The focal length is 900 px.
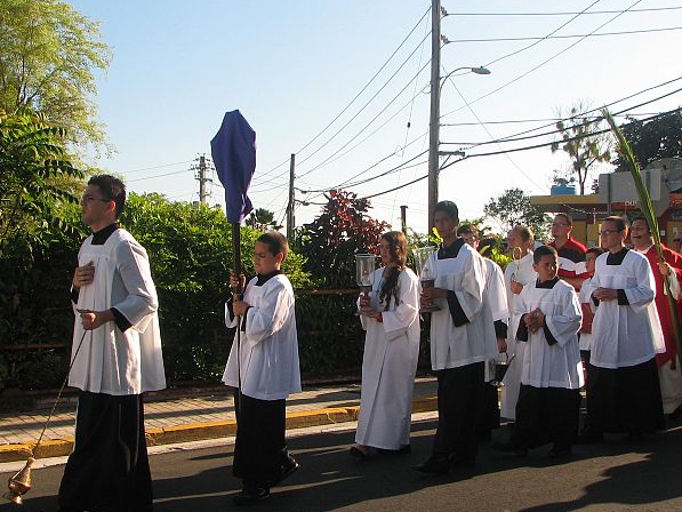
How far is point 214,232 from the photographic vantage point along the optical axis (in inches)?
448

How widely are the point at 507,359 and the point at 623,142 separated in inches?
107

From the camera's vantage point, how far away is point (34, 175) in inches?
389

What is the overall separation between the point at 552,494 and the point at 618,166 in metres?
43.6

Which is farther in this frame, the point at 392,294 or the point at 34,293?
the point at 34,293

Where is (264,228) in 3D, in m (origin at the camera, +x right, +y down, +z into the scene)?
(-1.06, -0.39, 12.35)

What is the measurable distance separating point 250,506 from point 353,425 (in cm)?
373

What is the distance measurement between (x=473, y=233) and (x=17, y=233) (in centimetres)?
514

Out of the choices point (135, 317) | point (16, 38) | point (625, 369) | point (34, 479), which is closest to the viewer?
point (135, 317)

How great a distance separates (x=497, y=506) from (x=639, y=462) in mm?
2001

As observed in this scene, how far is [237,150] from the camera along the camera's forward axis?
630cm

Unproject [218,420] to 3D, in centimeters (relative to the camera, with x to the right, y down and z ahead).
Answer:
(-129, 173, 940)

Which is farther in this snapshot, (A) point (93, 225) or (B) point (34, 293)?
(B) point (34, 293)

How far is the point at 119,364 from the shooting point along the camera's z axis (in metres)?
5.62

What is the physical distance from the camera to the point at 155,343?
5953 mm

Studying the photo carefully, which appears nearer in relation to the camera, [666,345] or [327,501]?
[327,501]

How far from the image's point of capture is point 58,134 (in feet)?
33.4

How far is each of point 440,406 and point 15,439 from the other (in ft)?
13.1

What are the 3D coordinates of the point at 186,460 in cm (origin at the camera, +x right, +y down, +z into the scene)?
(-134, 177, 777)

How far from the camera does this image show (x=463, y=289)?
24.4 feet

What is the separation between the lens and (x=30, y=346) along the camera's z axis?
9.91m

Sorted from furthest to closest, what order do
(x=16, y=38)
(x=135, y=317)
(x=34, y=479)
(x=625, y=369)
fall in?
1. (x=16, y=38)
2. (x=625, y=369)
3. (x=34, y=479)
4. (x=135, y=317)

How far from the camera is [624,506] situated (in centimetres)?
605
